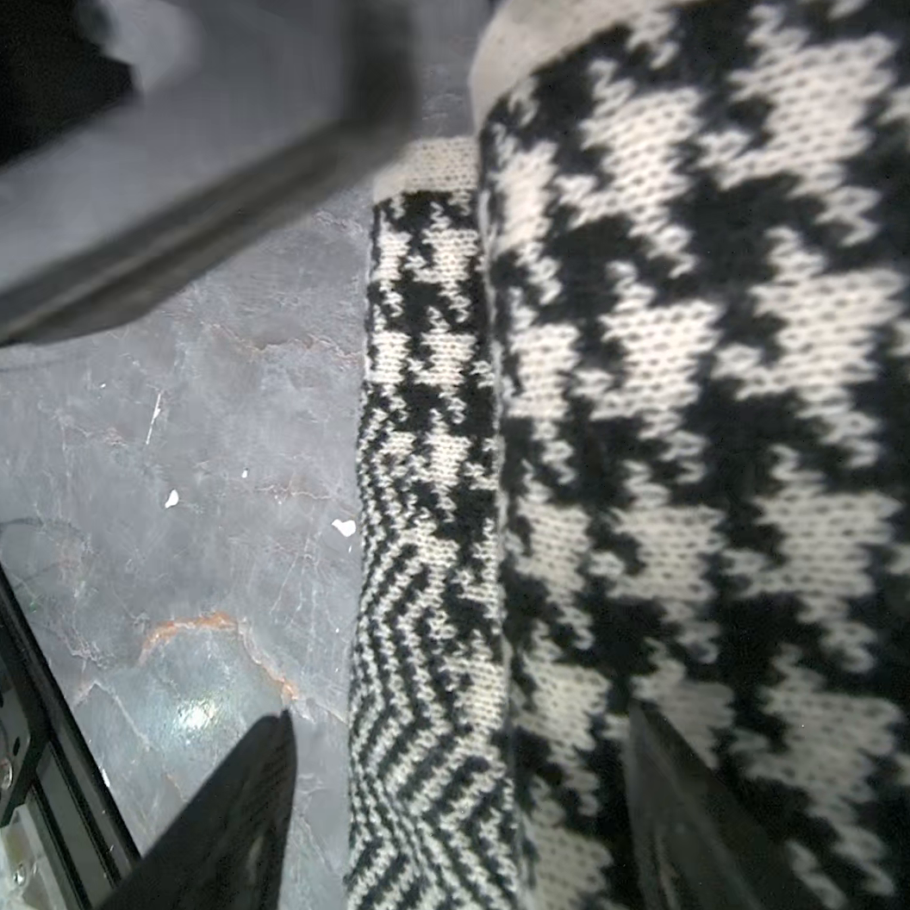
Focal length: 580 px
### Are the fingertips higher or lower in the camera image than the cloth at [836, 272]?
lower

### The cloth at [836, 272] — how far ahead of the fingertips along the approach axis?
2.1 cm

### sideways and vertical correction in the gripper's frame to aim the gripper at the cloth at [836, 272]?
right 5.3 cm and up 6.8 cm

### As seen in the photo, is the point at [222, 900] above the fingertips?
no

